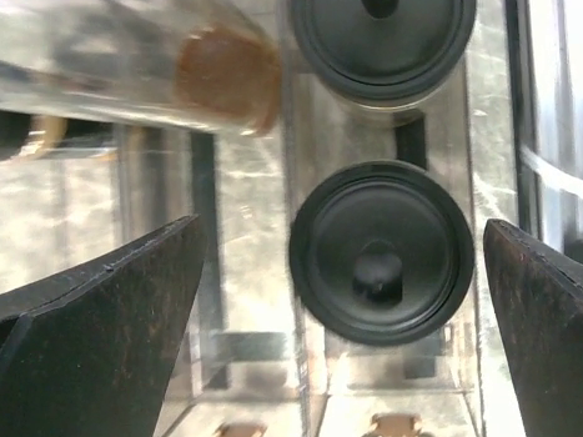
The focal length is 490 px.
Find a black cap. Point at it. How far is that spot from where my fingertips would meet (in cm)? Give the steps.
Where the fingertips would meet: at (341, 232), depth ≈ 14.9 cm
Black cap: at (381, 247), depth ≈ 15.2 cm
Ahead = object depth − fingertip depth = 15.2 − 14.9 = 0.3 cm
Right of the fingertips ≈ 1.2 cm
Down from the fingertips ≈ 0.5 cm
Straight-line distance = √(ahead² + right² + down²) = √(0.3² + 1.2² + 0.5²) = 1.3 cm
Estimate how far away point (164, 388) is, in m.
0.123
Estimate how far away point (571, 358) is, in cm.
8.8
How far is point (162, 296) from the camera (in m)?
0.122
